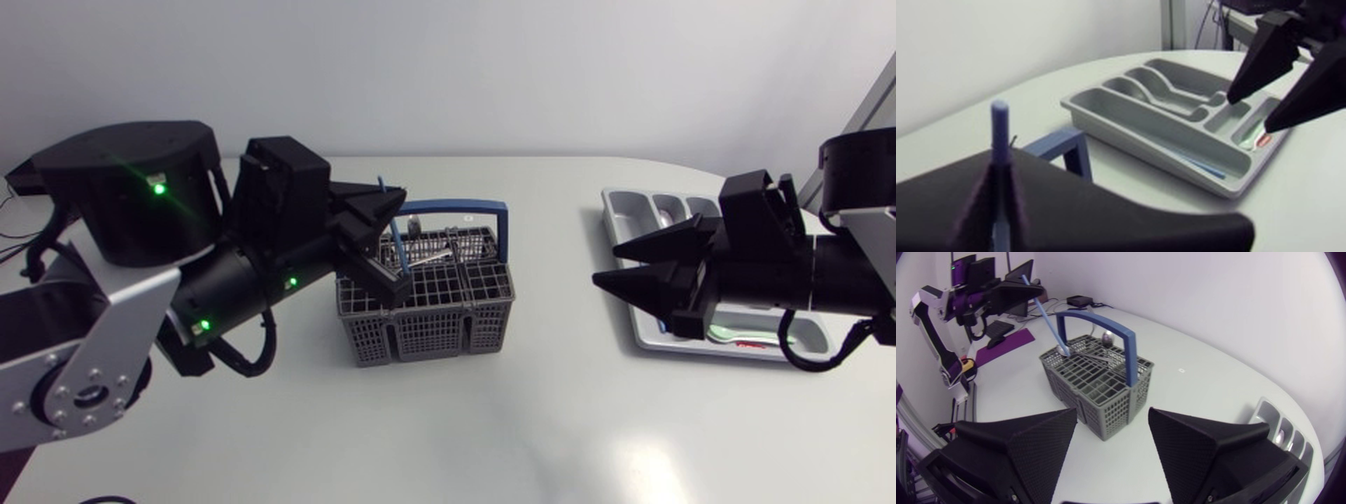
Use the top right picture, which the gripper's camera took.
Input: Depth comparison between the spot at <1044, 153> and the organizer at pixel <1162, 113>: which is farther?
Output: The organizer at pixel <1162, 113> is farther.
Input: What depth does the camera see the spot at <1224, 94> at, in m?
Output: Around 0.656 meters.
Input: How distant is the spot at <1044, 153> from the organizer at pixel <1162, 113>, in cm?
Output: About 39.1 centimeters, straight-line.
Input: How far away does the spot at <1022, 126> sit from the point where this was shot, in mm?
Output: It's roughly 685 millimeters from the lens.
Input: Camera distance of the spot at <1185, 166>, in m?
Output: 0.493 meters.
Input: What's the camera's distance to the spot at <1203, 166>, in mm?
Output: Depth: 553 millimeters.
